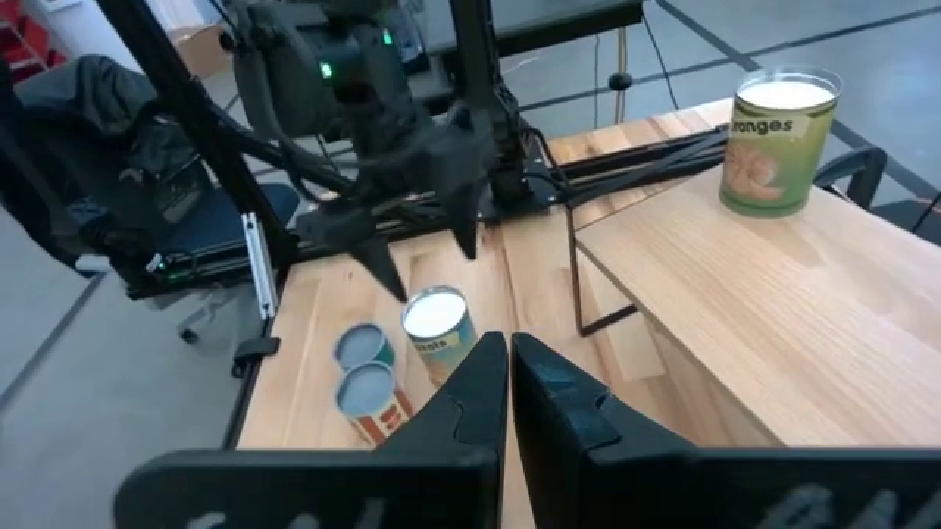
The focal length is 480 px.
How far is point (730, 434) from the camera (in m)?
0.420
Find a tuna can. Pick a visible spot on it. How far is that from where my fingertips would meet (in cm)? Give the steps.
Where the fingertips would meet: at (511, 347), depth ≈ 10.9 cm
Tuna can: at (374, 404), depth ≈ 46.5 cm
Ahead = object depth − fingertip depth = 46.5 − 10.9 = 35.6 cm
Right of the fingertips ≈ -9.9 cm
Down from the fingertips ≈ 11.7 cm
Distance = √(ahead² + right² + down²) = √(35.6² + (-9.9)² + 11.7²) = 38.8 cm
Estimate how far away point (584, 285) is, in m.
0.581
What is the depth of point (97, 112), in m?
1.456
